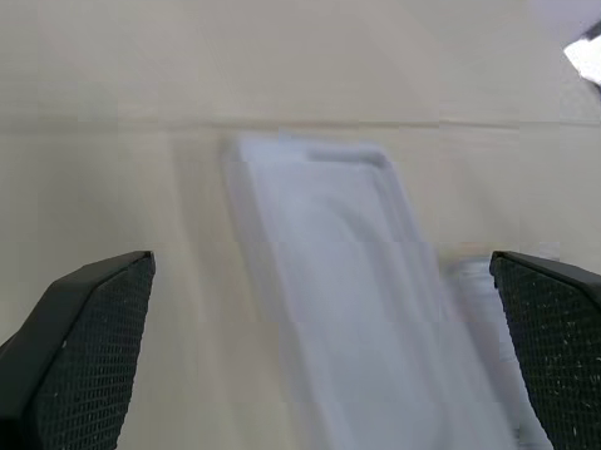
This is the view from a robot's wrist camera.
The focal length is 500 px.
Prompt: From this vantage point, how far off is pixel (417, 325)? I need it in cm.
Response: ~23.7 centimetres

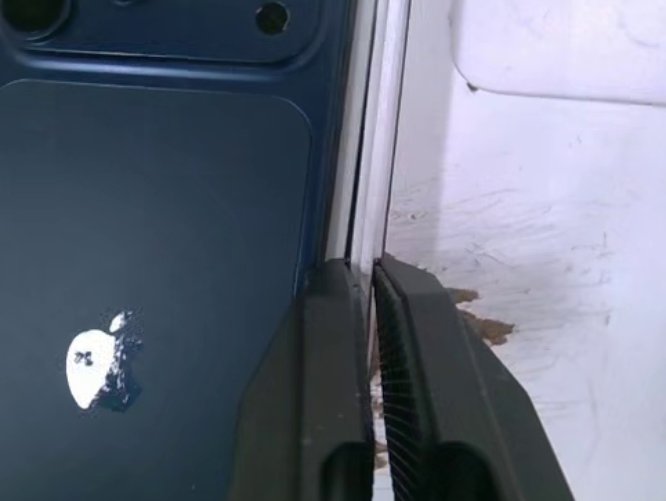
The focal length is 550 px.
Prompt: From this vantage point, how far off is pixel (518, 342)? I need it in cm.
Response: ~10.7 centimetres

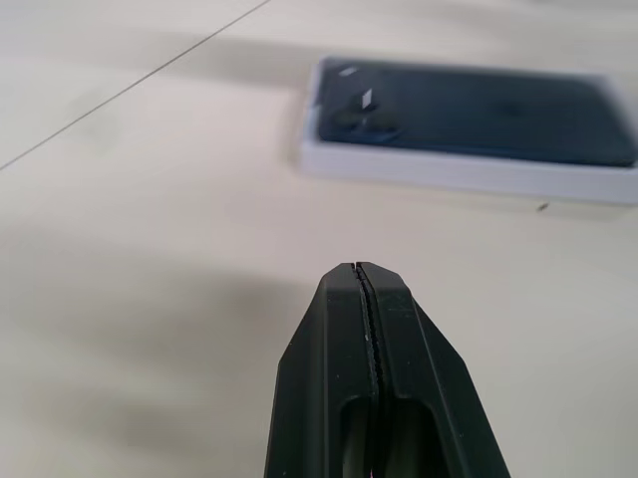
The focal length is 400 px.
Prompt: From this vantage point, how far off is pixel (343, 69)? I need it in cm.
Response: ~21.8 centimetres

